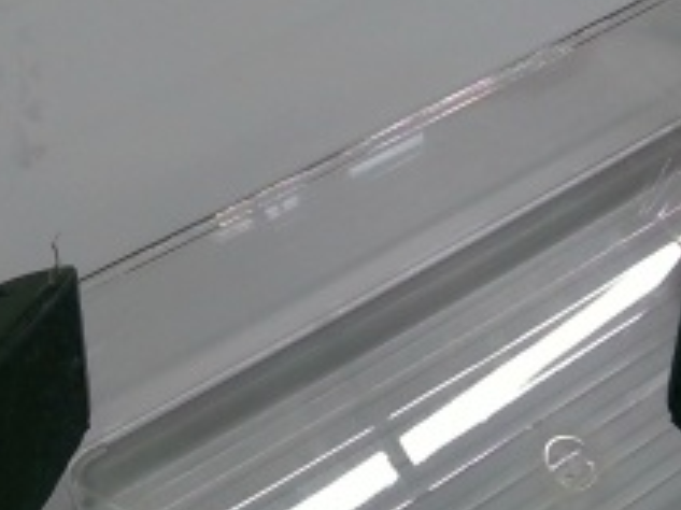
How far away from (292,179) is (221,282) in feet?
0.154

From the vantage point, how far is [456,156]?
255mm

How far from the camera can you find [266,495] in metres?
0.199

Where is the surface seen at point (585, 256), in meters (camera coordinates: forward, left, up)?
(0.231, -0.079, -0.001)

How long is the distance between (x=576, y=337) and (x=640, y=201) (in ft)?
0.188

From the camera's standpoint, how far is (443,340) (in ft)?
0.719

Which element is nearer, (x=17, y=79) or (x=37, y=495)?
(x=37, y=495)

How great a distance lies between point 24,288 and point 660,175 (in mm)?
222

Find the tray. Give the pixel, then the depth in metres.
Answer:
[398, 356], 0.218 metres

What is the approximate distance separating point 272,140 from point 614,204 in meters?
0.123

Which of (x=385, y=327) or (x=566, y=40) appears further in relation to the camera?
(x=566, y=40)

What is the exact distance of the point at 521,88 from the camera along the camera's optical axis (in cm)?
27.0

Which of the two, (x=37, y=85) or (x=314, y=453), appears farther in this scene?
(x=37, y=85)

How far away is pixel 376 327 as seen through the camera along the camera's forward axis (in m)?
0.223

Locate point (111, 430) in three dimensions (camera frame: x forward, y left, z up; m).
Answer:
(0.210, 0.070, -0.054)

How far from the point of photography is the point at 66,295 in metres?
0.087

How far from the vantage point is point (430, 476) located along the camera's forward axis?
0.653 feet

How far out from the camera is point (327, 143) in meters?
0.261
